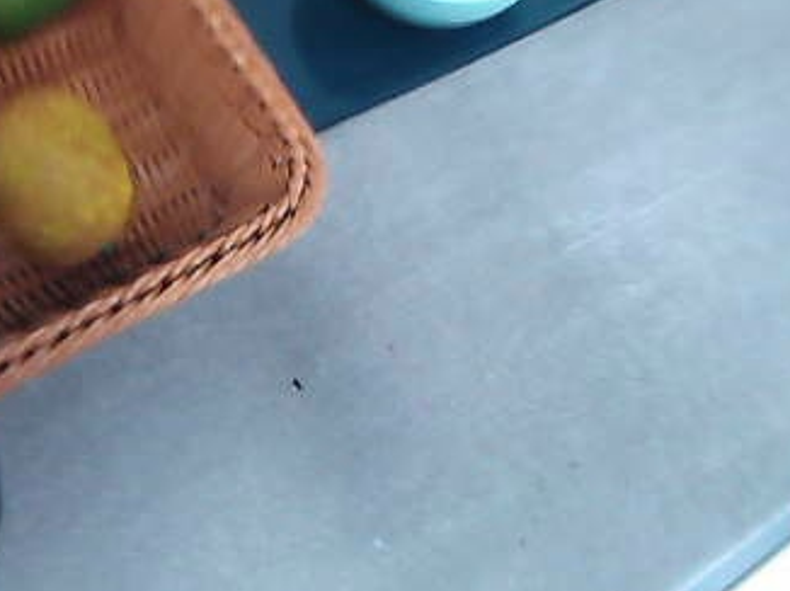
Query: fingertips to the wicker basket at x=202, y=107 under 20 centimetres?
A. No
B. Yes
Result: A
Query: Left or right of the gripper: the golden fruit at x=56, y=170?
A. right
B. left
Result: B
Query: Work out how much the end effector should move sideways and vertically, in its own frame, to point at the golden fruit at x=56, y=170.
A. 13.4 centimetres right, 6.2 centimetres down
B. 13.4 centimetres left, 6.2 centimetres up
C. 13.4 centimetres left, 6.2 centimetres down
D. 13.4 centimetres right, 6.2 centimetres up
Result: C
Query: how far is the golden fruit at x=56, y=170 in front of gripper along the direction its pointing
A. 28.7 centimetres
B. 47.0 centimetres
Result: A
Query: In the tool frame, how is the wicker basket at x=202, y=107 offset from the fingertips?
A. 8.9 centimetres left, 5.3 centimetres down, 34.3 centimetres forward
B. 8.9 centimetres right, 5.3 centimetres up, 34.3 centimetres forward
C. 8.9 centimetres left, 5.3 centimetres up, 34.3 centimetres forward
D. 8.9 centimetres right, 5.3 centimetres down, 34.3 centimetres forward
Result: A
